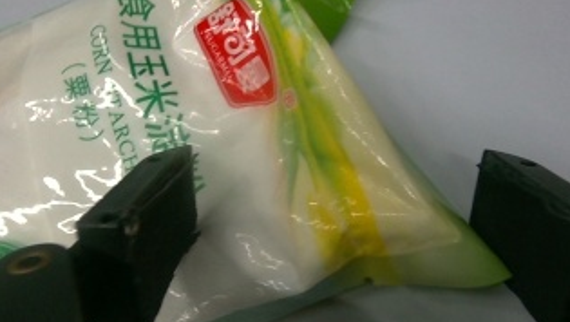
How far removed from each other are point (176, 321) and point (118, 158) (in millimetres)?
47

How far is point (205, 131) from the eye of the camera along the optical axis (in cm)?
10.9

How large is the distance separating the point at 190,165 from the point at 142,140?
0.101 feet

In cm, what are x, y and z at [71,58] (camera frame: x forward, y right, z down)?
(11.9, -6.4, -3.1)

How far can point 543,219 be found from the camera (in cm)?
6.9

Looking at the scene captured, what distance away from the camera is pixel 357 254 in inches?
3.59

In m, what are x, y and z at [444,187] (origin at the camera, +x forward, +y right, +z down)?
(0.117, 0.048, 0.008)

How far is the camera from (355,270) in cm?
10.0

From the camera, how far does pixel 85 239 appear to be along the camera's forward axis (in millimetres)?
63

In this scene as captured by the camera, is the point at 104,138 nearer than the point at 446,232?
No

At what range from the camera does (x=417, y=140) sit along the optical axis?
0.415ft

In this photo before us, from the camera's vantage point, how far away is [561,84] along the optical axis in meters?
0.127

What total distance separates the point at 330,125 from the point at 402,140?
40 millimetres

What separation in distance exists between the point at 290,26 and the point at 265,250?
0.207ft

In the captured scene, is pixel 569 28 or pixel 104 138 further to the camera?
pixel 569 28

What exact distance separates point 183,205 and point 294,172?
0.028 m

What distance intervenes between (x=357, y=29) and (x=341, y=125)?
7.5 cm

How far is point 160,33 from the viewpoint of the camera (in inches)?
4.81

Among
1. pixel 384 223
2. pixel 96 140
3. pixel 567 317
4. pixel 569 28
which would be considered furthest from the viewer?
pixel 569 28

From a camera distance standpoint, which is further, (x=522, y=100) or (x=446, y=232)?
(x=522, y=100)

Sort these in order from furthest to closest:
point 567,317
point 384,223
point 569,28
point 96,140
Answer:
point 569,28 > point 96,140 > point 384,223 > point 567,317

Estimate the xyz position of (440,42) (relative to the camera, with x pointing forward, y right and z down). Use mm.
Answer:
(145, 58, -44)

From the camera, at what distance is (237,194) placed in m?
0.099
